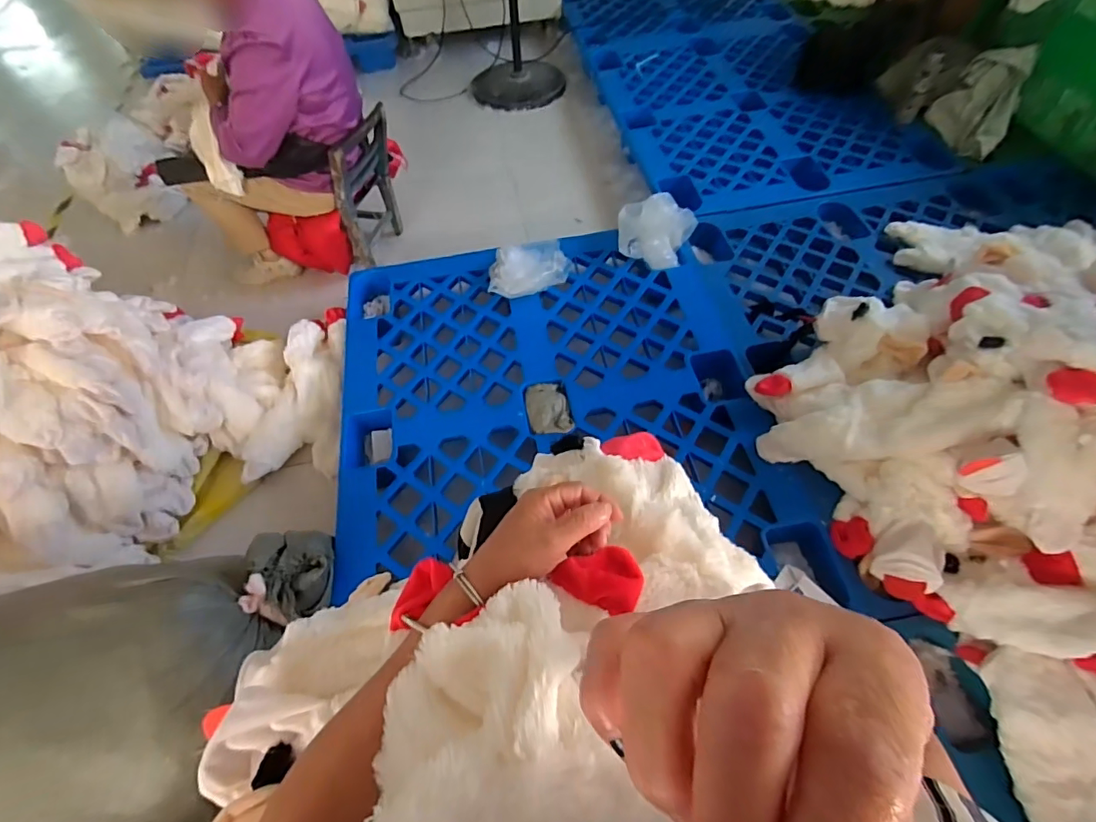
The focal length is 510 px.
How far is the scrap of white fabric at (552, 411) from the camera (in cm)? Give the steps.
Opposite edges: (549, 382), (549, 434)
True size: about 12.3 cm
Size in pixels = 434 - 382 = 52 px
Depth = focal length * true size / size in pixels = 510 * 12.3 / 52 = 120.6 cm
